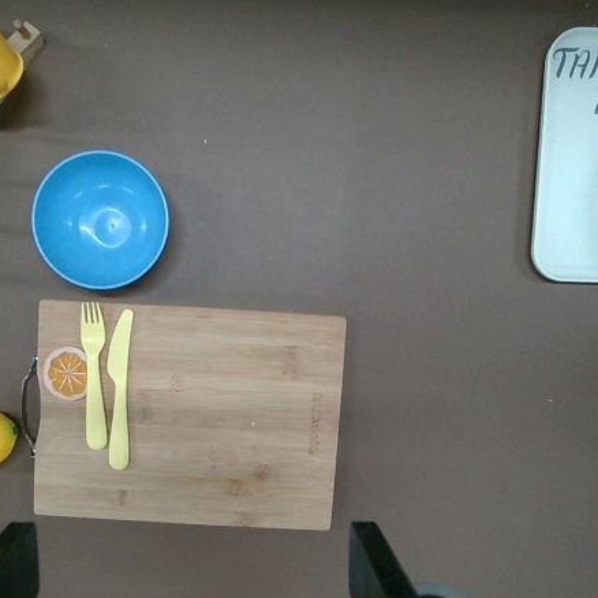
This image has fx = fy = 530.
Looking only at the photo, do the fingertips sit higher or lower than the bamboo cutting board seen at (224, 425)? lower
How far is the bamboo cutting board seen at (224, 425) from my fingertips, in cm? 41.2cm
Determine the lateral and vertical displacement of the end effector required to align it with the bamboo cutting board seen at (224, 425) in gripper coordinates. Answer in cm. 0.5cm right / 7.3cm down
